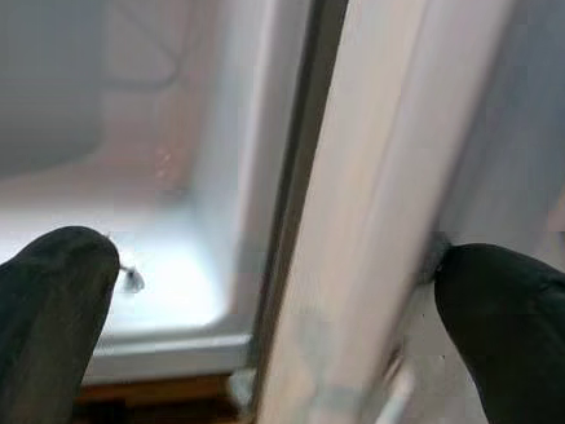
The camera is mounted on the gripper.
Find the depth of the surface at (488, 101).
8.5 cm.
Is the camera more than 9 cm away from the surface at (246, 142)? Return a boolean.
True
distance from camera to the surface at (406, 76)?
8.4 cm.
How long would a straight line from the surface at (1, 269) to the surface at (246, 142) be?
16.1 cm.
